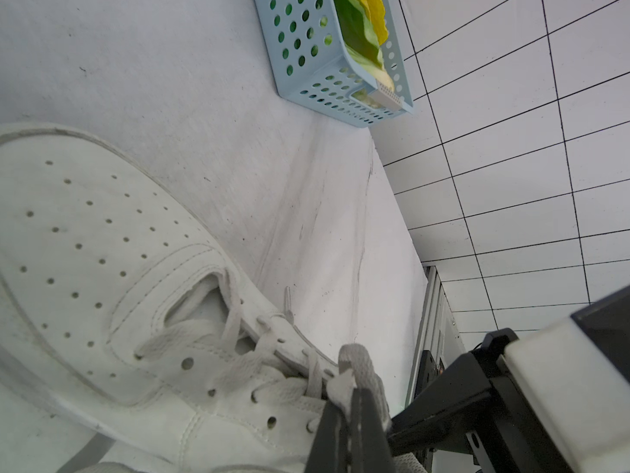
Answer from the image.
### The spot at pixel (314, 291) vs the spot at pixel (222, 267), which is nearer the lens? Answer in JSON.
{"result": "spot at pixel (222, 267)"}

### What's the distance from my viewpoint to the spot at pixel (258, 333)? (in centimetres) Answer in JSON.
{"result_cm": 12.0}

### Which one is less deep in the scene, the spot at pixel (398, 143) or the spot at pixel (386, 369)? Answer in JSON.
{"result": "spot at pixel (386, 369)"}

### Which is closest to the camera between the spot at pixel (95, 170) and the spot at pixel (488, 210)? Answer in JSON.
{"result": "spot at pixel (95, 170)"}

